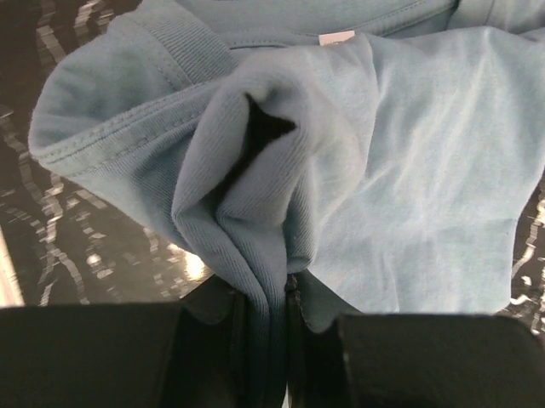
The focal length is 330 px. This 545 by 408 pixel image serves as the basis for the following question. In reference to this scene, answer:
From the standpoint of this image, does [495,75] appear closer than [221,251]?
No

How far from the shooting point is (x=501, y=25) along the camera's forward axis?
0.635 ft

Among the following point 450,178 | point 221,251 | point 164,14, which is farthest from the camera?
point 450,178

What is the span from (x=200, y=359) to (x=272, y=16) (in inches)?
6.95

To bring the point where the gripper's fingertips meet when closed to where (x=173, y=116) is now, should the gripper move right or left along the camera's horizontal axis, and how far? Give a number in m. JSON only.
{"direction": "left", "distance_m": 0.027}

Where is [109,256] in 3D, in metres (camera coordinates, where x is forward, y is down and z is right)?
(0.226, 0.034, -0.112)

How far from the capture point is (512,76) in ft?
0.645

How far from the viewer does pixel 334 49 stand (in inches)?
5.92

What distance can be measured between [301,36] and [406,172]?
0.335 feet

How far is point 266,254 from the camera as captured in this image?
0.296 feet

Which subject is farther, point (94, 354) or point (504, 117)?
point (504, 117)

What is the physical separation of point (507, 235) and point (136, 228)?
0.268 meters

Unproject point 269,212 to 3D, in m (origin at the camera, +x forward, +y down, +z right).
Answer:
(0.090, 0.001, -0.001)

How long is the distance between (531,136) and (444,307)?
133 millimetres

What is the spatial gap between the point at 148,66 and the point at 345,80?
0.084 metres

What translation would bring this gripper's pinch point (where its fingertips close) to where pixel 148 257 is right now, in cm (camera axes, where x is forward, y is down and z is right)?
(8.0, 1.5, -8.5)

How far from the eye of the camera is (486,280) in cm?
25.5

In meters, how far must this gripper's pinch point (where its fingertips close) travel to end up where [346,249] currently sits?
0.078

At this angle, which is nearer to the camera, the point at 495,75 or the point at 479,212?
the point at 495,75

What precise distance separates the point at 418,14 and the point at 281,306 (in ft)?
0.622

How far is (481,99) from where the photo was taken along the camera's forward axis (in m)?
0.201

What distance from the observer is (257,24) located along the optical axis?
0.174m

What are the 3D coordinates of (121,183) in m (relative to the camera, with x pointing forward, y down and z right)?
(0.096, -0.007, -0.044)

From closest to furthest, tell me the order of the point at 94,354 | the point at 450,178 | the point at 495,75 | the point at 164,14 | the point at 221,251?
the point at 94,354 → the point at 221,251 → the point at 164,14 → the point at 495,75 → the point at 450,178

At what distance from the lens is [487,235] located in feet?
0.807

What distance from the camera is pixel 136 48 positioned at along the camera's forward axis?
0.357 ft

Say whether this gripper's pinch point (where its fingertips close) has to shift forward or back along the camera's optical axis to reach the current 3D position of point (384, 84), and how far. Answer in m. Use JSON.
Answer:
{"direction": "forward", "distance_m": 0.028}
